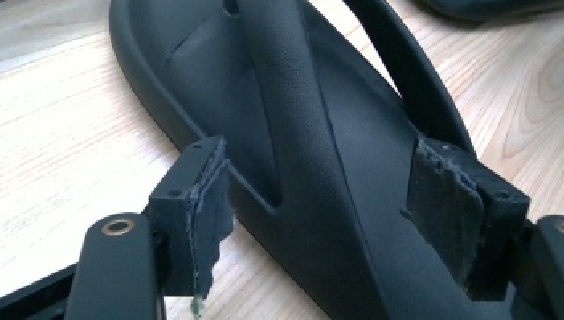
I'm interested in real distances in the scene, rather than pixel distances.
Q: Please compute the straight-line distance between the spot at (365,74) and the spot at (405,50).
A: around 0.024 m
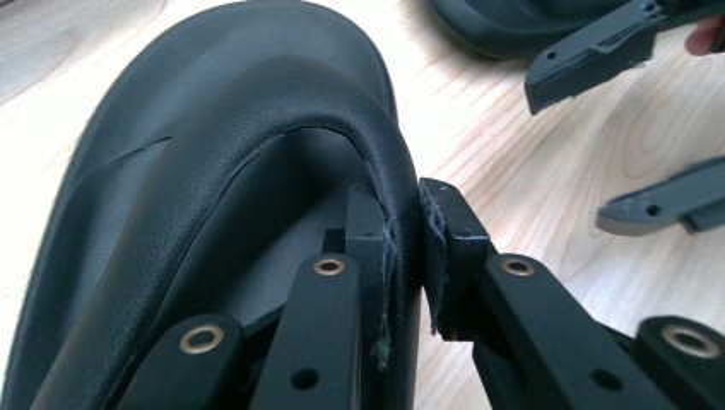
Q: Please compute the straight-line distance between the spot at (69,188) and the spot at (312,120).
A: around 0.081 m
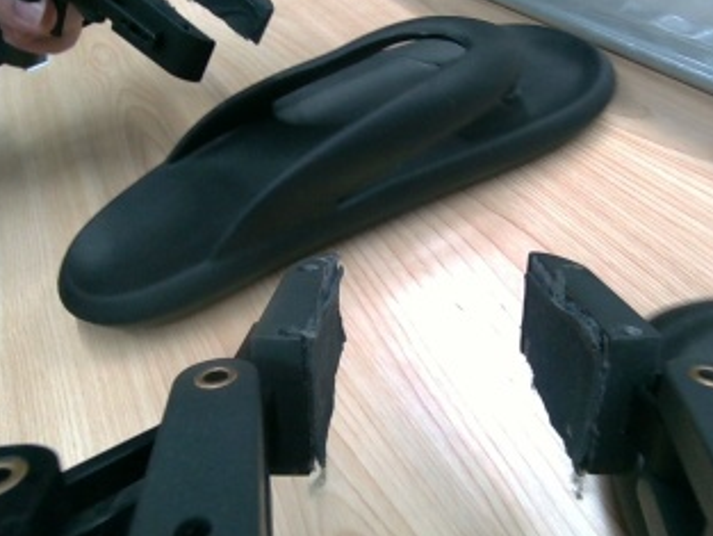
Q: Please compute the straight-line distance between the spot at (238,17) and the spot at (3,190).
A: around 0.197 m
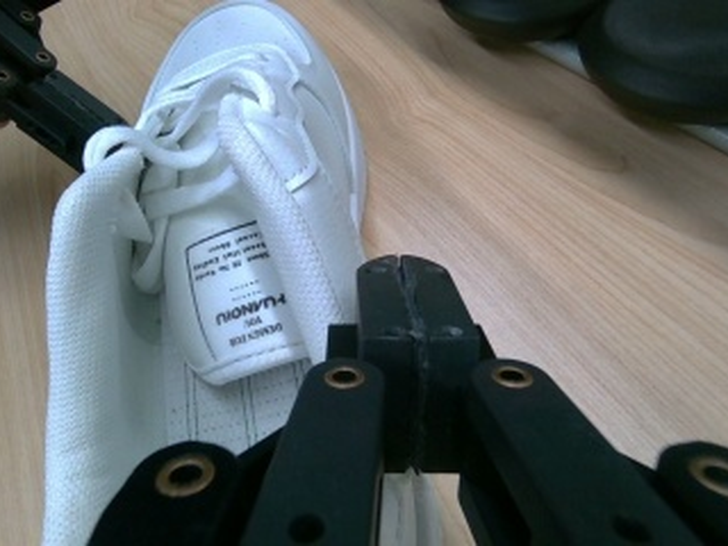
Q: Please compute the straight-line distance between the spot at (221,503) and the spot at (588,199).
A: around 0.191 m
